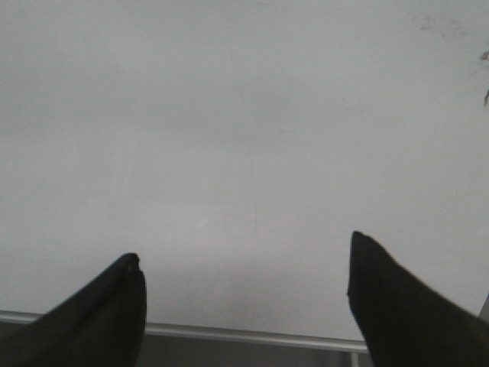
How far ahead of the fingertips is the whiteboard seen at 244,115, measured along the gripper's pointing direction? 20.0 centimetres.
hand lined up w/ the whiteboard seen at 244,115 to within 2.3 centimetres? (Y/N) Y.
